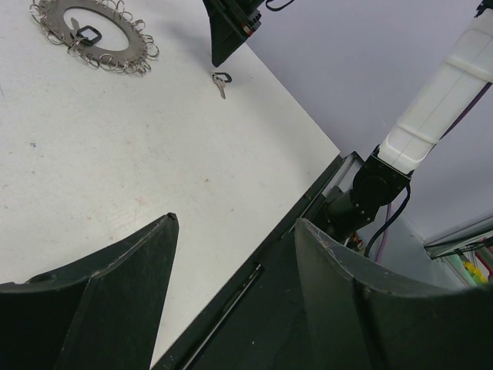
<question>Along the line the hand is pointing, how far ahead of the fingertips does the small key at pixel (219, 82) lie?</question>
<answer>41.1 cm.</answer>
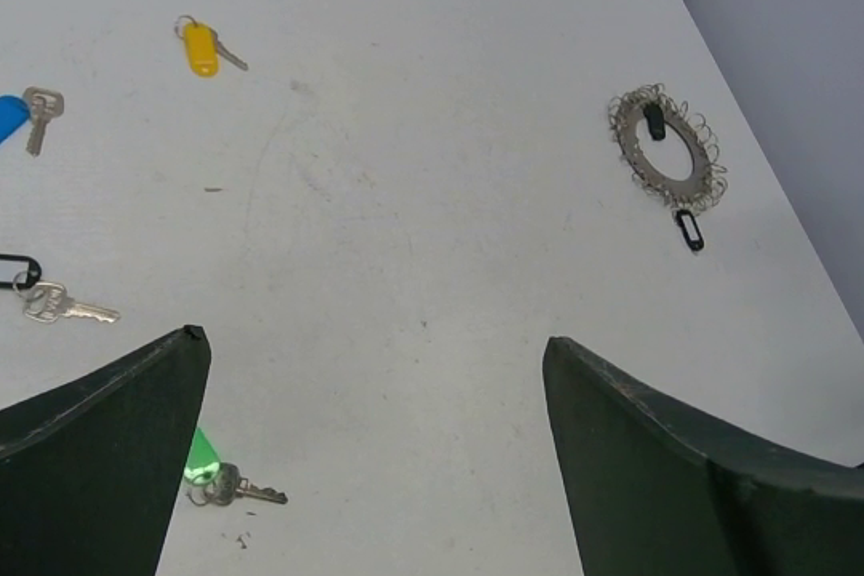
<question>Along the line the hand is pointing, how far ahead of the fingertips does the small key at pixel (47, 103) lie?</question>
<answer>27.5 cm.</answer>
